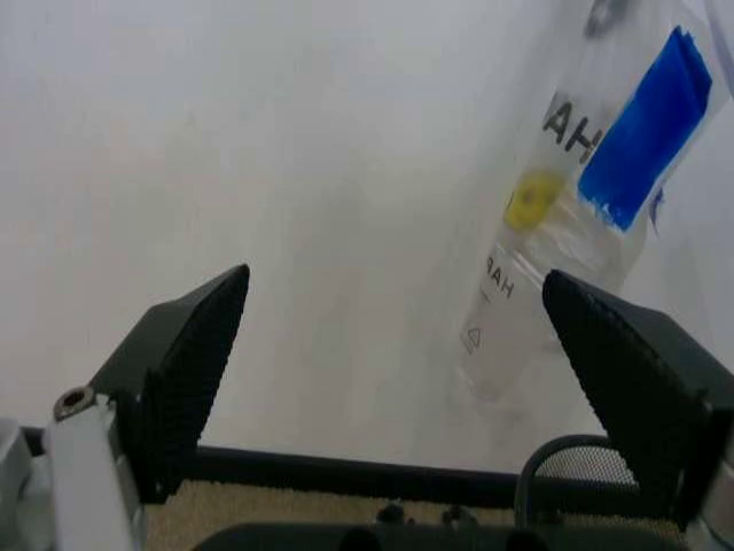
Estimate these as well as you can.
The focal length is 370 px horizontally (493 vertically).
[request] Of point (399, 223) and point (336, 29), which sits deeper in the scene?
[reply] point (399, 223)
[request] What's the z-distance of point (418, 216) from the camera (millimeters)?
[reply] 477 mm
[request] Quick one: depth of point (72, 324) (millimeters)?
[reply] 516 mm
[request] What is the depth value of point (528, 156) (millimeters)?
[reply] 454 mm
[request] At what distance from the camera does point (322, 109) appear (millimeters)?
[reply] 439 mm
